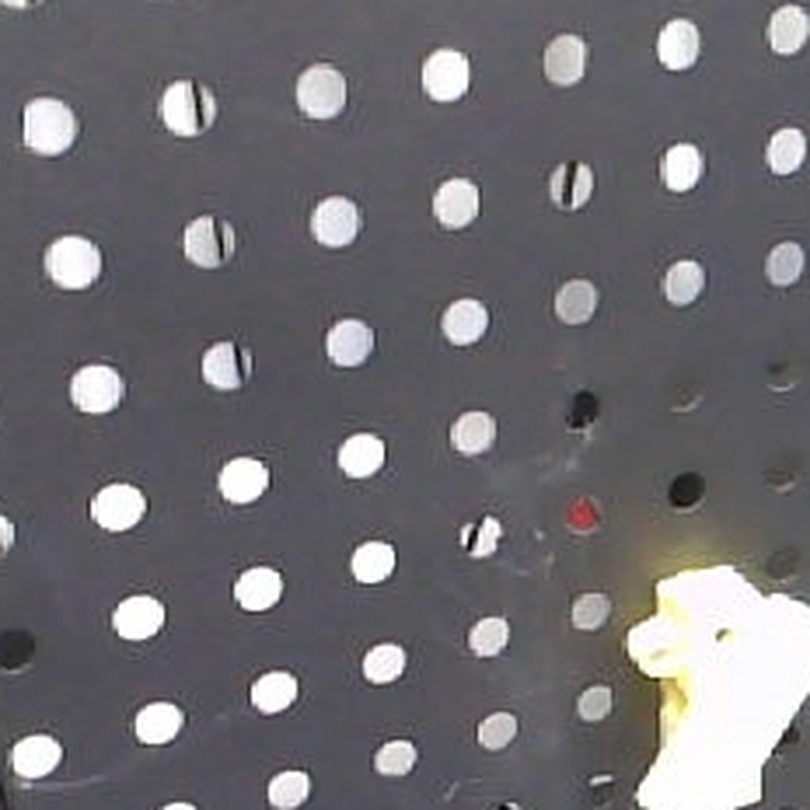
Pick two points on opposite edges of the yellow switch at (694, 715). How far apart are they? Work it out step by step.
Physical span ≈ 3.6 cm
Edge pixels: (646, 808), (759, 591)
Span in the image = √((759 - 646)² + (808 - 591)²) = 245 px
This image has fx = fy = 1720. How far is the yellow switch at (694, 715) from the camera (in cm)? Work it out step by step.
Depth = focal length · physical span / span in the image = 1720 · 3.6 / 245 = 25.3 cm
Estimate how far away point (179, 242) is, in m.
0.209
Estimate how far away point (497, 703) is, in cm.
25.3
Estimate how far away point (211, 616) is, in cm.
23.0
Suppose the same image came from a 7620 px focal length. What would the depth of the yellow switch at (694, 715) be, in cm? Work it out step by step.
Depth = focal length · physical span / span in the image = 7620 · 3.6 / 245 = 112.0 cm
